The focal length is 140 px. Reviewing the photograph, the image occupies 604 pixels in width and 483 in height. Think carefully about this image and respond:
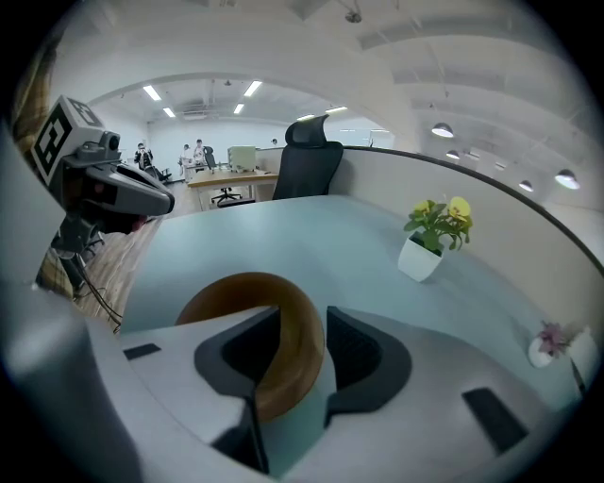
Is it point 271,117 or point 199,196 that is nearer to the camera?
point 199,196

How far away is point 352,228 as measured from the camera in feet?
1.227

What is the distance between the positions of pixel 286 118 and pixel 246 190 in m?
3.731

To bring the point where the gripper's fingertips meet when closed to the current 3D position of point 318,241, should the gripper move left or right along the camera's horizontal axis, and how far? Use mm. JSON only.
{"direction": "right", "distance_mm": 42}

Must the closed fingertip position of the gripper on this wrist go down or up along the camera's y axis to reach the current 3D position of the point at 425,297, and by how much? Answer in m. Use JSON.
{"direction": "down", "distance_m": 0.046}

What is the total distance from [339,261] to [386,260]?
10.4 centimetres

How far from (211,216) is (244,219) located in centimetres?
11.2

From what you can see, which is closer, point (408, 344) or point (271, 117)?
point (408, 344)

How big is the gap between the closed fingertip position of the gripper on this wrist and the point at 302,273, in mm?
119

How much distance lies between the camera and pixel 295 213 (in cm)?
43.4

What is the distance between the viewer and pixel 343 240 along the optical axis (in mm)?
322

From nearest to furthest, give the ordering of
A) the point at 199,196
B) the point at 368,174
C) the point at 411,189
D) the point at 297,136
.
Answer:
the point at 411,189 → the point at 368,174 → the point at 297,136 → the point at 199,196

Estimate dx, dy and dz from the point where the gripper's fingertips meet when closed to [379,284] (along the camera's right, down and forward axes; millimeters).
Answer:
(134, 23, 105)

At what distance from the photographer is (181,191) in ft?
10.898

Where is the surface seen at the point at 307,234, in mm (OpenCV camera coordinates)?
(11, -9, 330)

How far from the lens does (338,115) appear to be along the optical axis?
4.017 m

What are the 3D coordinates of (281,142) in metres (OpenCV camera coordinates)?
(-0.778, -3.595, 4.744)

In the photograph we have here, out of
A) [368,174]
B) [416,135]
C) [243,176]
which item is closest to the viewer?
[368,174]

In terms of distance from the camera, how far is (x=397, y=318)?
158 millimetres

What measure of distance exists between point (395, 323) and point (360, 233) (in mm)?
239

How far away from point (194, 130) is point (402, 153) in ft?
19.385

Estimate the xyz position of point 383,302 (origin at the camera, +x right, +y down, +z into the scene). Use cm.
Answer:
(11.9, 9.4, 18.2)

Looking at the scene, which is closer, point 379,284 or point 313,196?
point 379,284

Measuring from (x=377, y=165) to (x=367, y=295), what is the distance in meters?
0.581

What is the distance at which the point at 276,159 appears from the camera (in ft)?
4.195

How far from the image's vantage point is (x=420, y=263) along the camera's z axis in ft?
0.654

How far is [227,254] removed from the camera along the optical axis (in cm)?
25.0
